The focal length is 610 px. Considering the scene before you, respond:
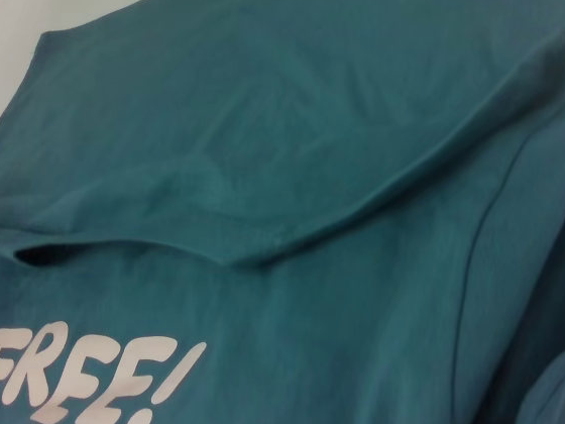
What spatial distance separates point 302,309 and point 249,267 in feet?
0.147

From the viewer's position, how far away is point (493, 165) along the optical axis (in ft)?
0.894

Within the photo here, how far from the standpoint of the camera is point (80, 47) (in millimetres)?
605

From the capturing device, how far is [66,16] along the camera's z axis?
68.8 cm

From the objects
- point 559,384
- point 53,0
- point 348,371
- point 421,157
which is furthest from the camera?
point 53,0

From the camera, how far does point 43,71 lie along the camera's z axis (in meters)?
0.615

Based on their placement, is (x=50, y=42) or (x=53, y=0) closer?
(x=50, y=42)

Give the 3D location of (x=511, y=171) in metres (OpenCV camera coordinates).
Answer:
(0.098, -0.018, 0.266)

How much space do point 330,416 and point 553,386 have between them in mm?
82

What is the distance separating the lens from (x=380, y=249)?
27.6 cm

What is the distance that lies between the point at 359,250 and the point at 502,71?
11.6 cm

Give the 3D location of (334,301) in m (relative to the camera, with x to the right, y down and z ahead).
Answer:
(0.023, 0.040, 0.272)

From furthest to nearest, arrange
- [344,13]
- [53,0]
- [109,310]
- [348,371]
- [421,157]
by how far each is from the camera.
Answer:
[53,0], [344,13], [109,310], [421,157], [348,371]

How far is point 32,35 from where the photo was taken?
0.706 m

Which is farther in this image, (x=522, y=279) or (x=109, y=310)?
(x=109, y=310)

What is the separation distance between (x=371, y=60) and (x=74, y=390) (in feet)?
0.816

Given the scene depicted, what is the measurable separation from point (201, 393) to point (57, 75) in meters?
0.421

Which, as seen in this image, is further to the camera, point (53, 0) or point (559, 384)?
point (53, 0)

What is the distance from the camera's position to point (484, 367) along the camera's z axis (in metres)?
0.220

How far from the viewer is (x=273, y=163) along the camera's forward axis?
352mm

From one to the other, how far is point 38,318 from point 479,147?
0.275 meters

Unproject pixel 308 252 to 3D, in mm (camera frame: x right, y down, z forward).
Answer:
(13, 20, 298)

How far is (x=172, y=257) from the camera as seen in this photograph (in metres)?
0.348
